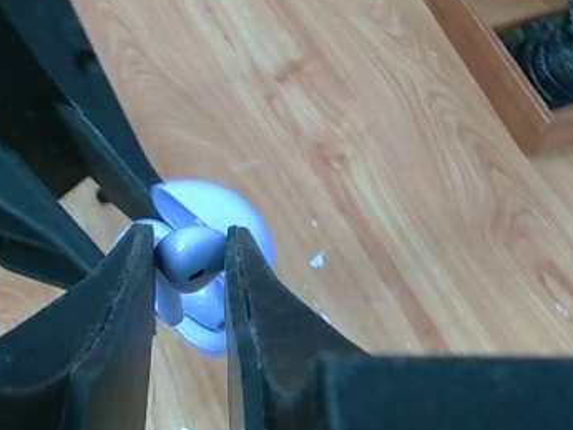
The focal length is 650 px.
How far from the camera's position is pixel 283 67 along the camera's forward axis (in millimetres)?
536

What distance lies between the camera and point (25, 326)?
8.7cm

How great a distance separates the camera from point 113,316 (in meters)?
0.092

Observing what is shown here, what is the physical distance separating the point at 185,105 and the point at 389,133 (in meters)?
0.164

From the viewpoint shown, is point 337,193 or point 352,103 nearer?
point 337,193

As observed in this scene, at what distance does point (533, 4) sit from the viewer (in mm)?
553

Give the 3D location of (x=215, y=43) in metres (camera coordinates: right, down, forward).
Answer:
(-0.062, -0.149, 0.548)

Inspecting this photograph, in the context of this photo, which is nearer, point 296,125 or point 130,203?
point 130,203

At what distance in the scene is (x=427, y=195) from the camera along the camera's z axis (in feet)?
1.583

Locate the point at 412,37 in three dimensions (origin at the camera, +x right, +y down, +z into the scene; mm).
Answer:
(106, -150, 547)

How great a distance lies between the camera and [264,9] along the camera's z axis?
0.565 metres

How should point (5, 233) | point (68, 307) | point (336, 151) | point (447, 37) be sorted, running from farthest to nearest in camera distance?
point (447, 37) > point (336, 151) > point (5, 233) > point (68, 307)

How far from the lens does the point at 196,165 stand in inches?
19.48

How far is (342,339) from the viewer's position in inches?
3.50

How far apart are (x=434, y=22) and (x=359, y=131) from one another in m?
0.131

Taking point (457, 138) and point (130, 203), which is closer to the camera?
point (130, 203)

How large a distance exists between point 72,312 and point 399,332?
366 mm

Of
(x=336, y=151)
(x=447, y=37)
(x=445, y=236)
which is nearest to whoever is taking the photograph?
(x=445, y=236)

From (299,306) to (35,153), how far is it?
16.6 cm

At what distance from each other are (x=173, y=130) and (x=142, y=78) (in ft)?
0.203

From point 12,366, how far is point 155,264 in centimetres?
6.1

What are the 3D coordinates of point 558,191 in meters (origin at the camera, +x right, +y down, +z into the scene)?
(0.194, -0.018, 0.482)

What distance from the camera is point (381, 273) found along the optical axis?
45.6cm
